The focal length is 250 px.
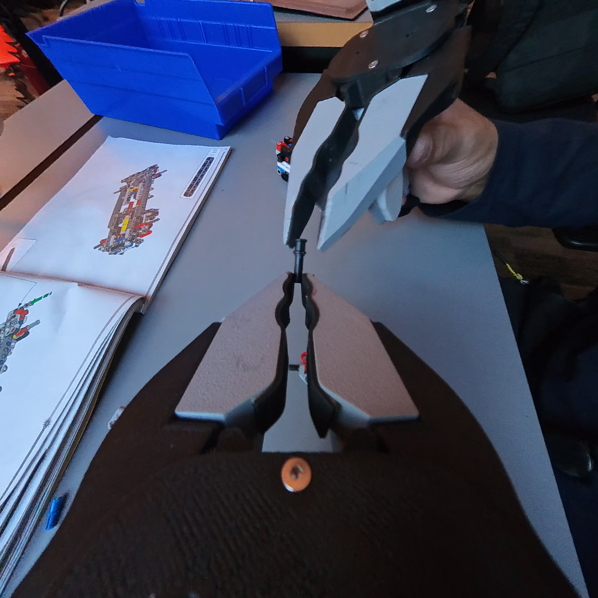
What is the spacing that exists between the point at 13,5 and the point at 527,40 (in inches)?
87.90

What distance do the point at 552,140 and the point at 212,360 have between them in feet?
0.991

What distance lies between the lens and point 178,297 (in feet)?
0.795

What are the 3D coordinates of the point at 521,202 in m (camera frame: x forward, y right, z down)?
(0.225, 0.200, -0.087)

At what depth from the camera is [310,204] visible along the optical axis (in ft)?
0.472

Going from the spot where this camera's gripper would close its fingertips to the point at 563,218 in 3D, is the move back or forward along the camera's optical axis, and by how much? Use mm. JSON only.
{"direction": "forward", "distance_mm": 79}

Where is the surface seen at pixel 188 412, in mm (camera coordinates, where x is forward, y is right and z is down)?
(65, -29, 29)

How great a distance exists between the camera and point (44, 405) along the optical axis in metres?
0.182

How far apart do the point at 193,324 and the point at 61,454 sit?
121 millimetres

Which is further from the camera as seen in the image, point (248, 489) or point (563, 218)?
point (563, 218)

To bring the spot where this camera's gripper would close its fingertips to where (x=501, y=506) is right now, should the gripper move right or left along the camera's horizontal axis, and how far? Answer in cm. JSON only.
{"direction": "right", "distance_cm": 4.0}

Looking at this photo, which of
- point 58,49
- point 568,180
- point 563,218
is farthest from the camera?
point 58,49

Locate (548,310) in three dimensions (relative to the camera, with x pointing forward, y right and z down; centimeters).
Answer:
(29.3, 29.1, 1.4)

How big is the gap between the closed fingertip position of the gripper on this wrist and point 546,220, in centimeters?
25.6

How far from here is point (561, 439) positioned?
0.665ft

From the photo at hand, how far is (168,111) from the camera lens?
369 mm

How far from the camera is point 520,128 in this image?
0.682 ft

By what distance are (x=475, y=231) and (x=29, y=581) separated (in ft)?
1.140

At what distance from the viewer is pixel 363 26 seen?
1.391ft

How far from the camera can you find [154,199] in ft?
1.019

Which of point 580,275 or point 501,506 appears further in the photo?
point 580,275

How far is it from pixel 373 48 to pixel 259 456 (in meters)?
0.216

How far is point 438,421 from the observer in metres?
0.063

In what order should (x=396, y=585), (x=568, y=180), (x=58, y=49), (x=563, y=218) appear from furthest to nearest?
(x=58, y=49)
(x=563, y=218)
(x=568, y=180)
(x=396, y=585)

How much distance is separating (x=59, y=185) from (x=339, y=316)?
446 millimetres

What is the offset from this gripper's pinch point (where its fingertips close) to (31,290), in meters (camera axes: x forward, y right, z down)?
(0.075, -0.242, 0.008)
